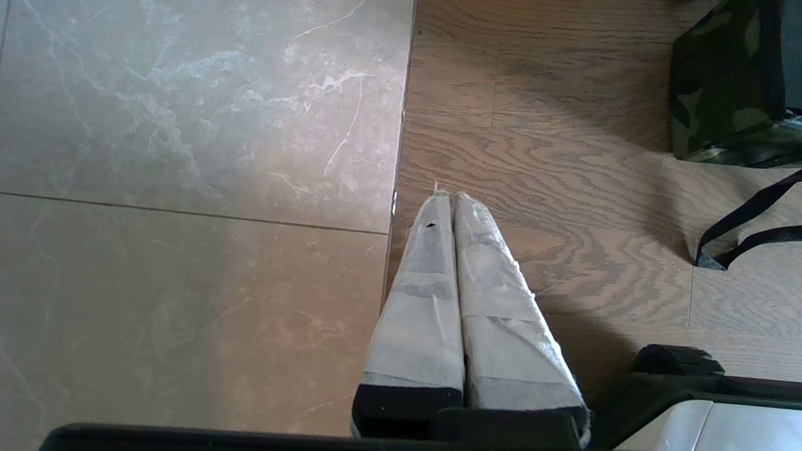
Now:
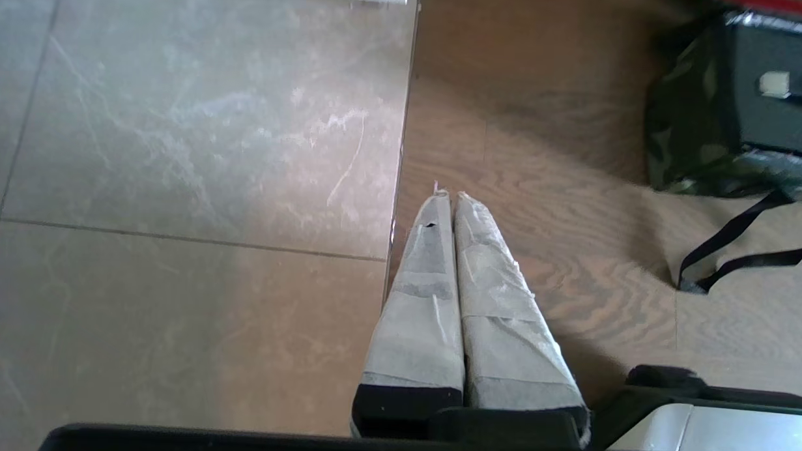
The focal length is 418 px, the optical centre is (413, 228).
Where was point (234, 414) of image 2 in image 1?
[234, 390]
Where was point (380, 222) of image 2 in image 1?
[381, 193]
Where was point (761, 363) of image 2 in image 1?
[778, 341]
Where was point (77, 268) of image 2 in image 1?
[65, 241]
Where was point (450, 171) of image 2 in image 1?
[456, 137]
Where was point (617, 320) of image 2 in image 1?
[629, 297]
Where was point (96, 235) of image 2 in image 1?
[82, 207]
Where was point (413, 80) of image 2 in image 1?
[415, 36]
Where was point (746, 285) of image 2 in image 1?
[769, 260]
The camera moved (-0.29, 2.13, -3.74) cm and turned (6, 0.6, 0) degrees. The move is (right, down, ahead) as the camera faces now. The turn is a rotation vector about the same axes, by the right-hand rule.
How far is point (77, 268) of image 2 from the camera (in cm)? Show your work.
Same point in image 1: (65, 241)
Lens distortion: small
Corrected for the turn = (65, 241) rotated by (-6, -0.6, 0) degrees = (54, 285)
Parallax in x = 54 - 77 = -23 px
Pixels from centre = 54 - 413 = -359 px
Depth = (focal length × move right - pixels from centre × move ahead) / parallax = (418 × (-0.29) - (-359) × (-3.74)) / (-23) = (-121.22 - 1342.66) / (-23) = -1463.88 / (-23) = 63.6 cm
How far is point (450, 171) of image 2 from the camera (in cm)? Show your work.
Same point in image 1: (456, 137)
Lens distortion: small
Corrected for the turn = (456, 137) rotated by (-6, -0.6, 0) degrees = (451, 182)
Parallax in y = 182 - 171 = 11 px
Pixels from centre = 182 - 228 = -46 px
Depth = (focal length × move down - pixels from centre × move ahead) / parallax = (418 × 2.13 - (-46) × (-3.74)) / 11 = (890.34 - 172.04) / 11 = 718.3 / 11 = 65.3 cm
